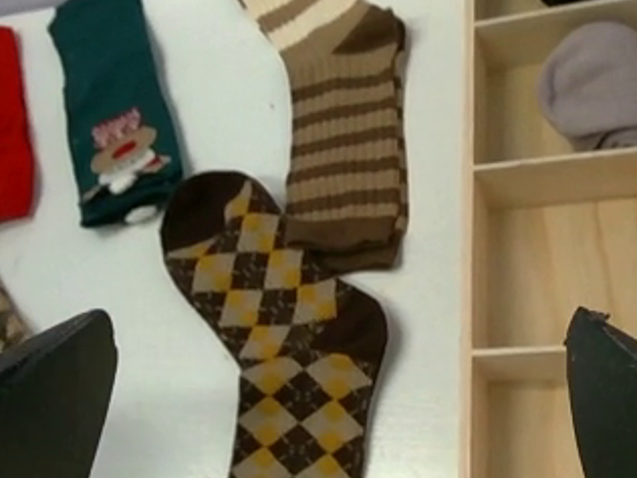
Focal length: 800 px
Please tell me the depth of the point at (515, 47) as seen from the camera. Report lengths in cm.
50.0 cm

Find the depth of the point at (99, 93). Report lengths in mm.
641 mm

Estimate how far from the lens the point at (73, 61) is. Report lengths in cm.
67.8 cm

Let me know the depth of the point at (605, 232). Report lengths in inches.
17.5 in

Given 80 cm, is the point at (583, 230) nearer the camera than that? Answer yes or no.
yes

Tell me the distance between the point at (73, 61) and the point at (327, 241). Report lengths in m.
0.318 m

